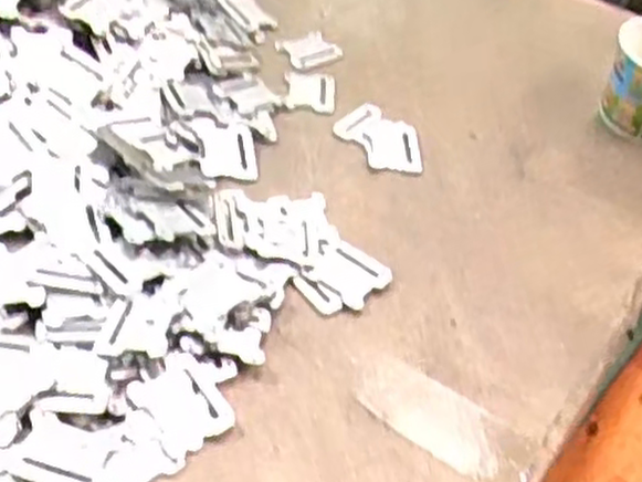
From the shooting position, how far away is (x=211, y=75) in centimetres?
72.4

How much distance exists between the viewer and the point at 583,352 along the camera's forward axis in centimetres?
56.1

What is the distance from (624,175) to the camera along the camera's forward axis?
702 mm

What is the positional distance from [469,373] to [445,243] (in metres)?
0.11

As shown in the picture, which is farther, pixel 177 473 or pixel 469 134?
pixel 469 134

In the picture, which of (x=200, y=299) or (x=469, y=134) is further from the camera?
(x=469, y=134)

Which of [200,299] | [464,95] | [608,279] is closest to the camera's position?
[200,299]

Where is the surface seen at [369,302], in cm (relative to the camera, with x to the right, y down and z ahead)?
(3.3, 4.1, 57.3)

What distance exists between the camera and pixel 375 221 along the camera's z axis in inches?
24.82

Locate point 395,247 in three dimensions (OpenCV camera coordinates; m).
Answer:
(0.054, 0.004, 0.614)

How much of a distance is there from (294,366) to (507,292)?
16.2cm

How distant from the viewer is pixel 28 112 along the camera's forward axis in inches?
24.70

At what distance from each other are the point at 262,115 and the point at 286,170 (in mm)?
58

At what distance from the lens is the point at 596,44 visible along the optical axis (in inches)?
33.26

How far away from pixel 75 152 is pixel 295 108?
19.3 centimetres

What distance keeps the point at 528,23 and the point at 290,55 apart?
263 millimetres

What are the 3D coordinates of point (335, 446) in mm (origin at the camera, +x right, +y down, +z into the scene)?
(8, 119, 495)

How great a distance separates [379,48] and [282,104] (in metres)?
0.14

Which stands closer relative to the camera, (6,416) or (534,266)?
(6,416)

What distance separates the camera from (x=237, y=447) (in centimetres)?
49.1

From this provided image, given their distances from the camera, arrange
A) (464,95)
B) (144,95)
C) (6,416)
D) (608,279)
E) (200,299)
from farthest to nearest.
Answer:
(464,95) → (144,95) → (608,279) → (200,299) → (6,416)

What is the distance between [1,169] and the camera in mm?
594

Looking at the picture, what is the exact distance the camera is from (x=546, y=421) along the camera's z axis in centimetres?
51.6
